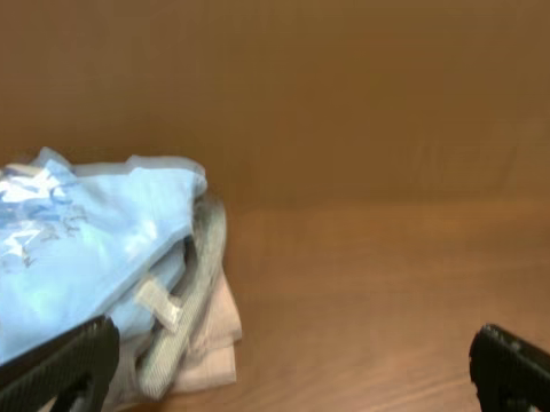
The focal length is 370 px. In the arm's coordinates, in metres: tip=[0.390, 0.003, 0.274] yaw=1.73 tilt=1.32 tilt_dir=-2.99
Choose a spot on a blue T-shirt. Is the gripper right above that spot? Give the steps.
Blue T-shirt: at (57, 252)
Spot straight below the gripper: below the image
Offset right in the image ~ -0.188 m
Offset up in the image ~ 0.151 m
Image right, in the arm's axes = (cos(yaw), sin(yaw)) = (cos(1.73), sin(1.73)) = (-0.159, 0.987)
Image up, in the arm's axes = (-sin(yaw), cos(yaw)) = (-0.987, -0.159)
Move = offset right * image right + offset up * image up = -0.188 * (-0.159, 0.987) + 0.151 * (-0.987, -0.159) = (-0.119, -0.210) m
Target = tip + move = (0.390, 0.003) + (-0.119, -0.210) = (0.271, -0.207) m
Distance to move = sqrt((-0.119)**2 + (-0.210)**2) = 0.241 m
Lined up (within 0.02 m)? 0.241 >= 0.02, so no
